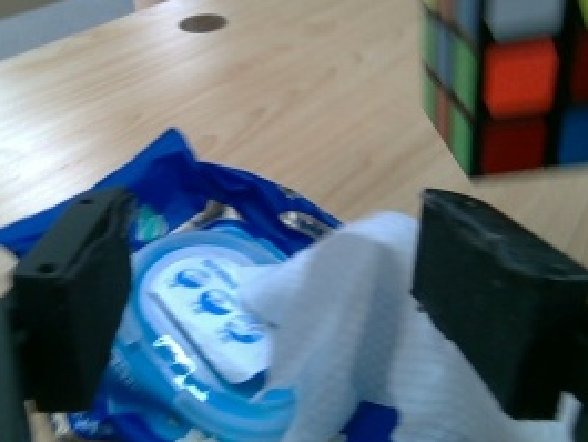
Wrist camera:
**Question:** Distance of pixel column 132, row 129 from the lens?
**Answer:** about 0.323 m

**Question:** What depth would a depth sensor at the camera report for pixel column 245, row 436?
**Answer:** about 0.157 m

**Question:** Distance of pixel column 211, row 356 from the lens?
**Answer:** about 0.170 m

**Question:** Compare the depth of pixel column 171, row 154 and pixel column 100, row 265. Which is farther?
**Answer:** pixel column 171, row 154

